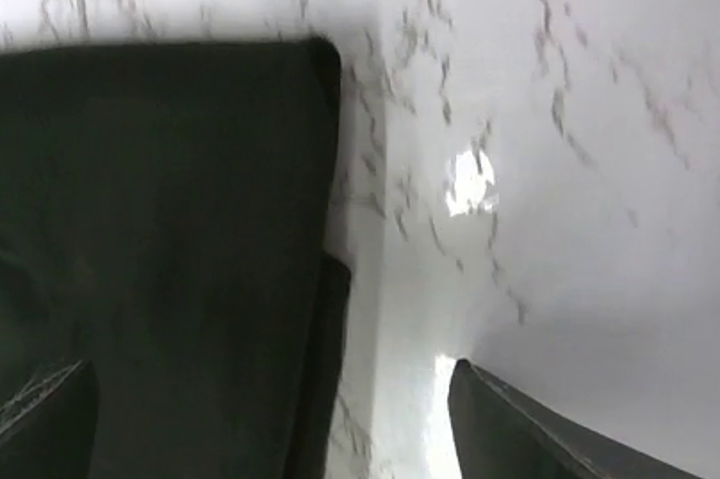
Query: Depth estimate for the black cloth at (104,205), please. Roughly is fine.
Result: 18 centimetres, roughly.
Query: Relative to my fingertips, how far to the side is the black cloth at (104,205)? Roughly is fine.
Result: 4 centimetres left.
